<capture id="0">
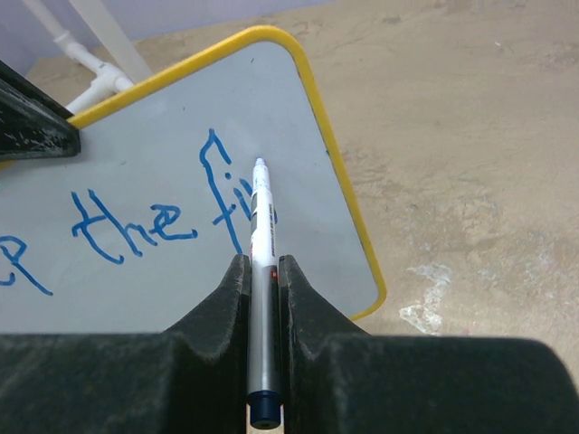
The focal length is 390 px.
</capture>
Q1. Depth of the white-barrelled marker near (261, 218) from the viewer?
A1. Roughly 0.162 metres.

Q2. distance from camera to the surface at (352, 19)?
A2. Roughly 0.530 metres.

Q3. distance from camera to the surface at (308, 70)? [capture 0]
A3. Roughly 0.186 metres.

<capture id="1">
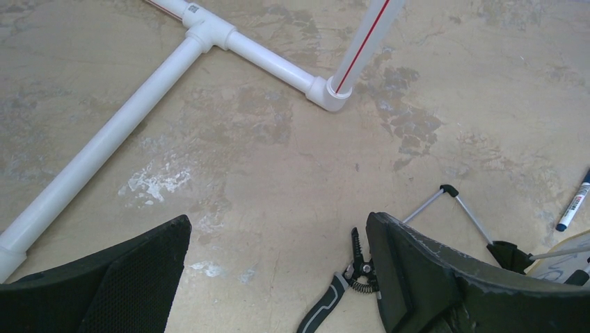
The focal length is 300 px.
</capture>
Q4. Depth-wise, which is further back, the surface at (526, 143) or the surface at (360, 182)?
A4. The surface at (526, 143).

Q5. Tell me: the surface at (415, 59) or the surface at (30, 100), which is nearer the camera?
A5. The surface at (30, 100).

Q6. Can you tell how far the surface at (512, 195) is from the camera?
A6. Roughly 0.430 metres.

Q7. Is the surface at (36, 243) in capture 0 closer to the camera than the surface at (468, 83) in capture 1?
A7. Yes.

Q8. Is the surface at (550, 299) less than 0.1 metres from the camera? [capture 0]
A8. No.

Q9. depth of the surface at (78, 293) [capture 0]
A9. Roughly 0.225 metres.

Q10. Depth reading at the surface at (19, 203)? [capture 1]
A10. Roughly 0.311 metres.

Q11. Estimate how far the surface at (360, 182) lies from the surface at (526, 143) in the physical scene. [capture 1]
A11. Roughly 0.293 metres.

